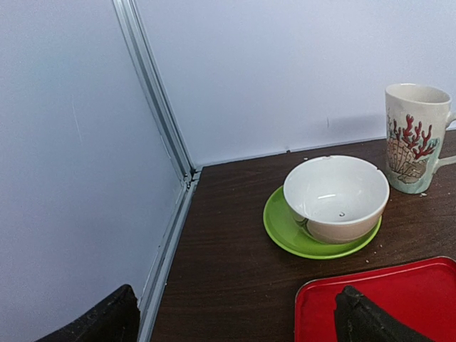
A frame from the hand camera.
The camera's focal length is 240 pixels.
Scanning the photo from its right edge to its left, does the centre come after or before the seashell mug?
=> after
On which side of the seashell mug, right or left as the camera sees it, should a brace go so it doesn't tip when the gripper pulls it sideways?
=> left
